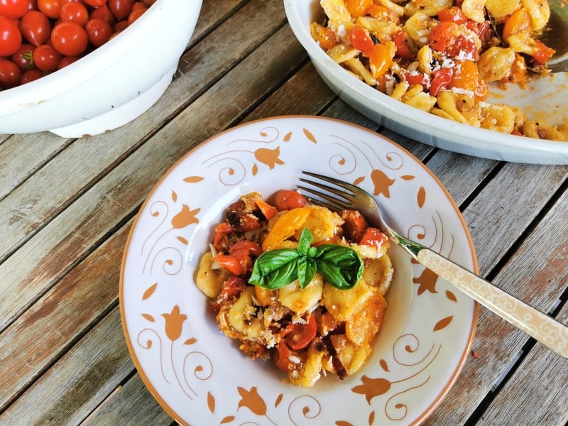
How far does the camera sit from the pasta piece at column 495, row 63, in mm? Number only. 557
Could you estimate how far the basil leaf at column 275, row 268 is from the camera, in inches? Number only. 17.9
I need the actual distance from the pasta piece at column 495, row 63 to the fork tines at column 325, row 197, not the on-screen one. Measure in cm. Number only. 16.8
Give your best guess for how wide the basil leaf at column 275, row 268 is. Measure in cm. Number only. 2.3
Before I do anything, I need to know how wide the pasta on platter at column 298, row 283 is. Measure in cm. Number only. 11.9
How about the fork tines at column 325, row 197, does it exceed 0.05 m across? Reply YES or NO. NO.
